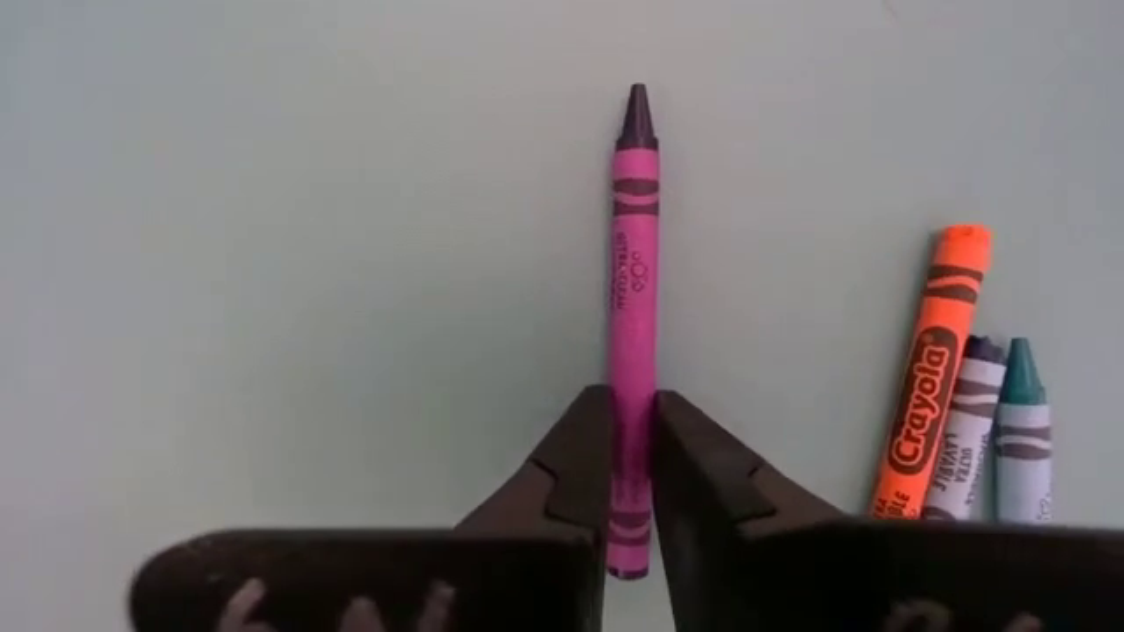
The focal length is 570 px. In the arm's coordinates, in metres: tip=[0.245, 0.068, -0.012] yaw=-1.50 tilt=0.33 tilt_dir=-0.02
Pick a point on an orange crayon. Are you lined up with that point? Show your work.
Orange crayon: at (928, 395)
Where the gripper would land: (620, 408)
Gap right in the image ≈ 0.061 m
Gap up in the image ≈ 0.004 m
Image right, in the arm's axes = (cos(yaw), sin(yaw)) = (cos(-1.50), sin(-1.50)) = (0.071, -0.997)
Image up, in the arm's axes = (-sin(yaw), cos(yaw)) = (0.997, 0.071)
Move = gap right × image right + gap up × image up = 0.061 × (0.071, -0.997) + 0.004 × (0.997, 0.071) = (0.008, -0.061) m
Goal = tip + move = (0.245, 0.068) + (0.008, -0.061) = (0.253, 0.007) m
Distance to move = √(0.008² + (-0.061)²) = 0.062 m
Lined up (within 0.02 m)? 0.062 ≥ 0.02, so no
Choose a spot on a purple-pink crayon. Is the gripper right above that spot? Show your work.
Purple-pink crayon: at (634, 280)
Where the gripper would land: (620, 408)
Gap right in the image ≈ 0.002 m
Gap up in the image ≈ 0.026 m
Image right, in the arm's axes = (cos(yaw), sin(yaw)) = (cos(-1.50), sin(-1.50)) = (0.071, -0.997)
Image up, in the arm's axes = (-sin(yaw), cos(yaw)) = (0.997, 0.071)
Move = gap right × image right + gap up × image up = 0.002 × (0.071, -0.997) + 0.026 × (0.997, 0.071) = (0.026, 0.000) m
Goal = tip + move = (0.245, 0.068) + (0.026, 0.000) = (0.271, 0.068) m
Distance to move = √(0.026² + 0.000²) = 0.026 m
Lined up (within 0.02 m)? 0.026 ≥ 0.02, so no
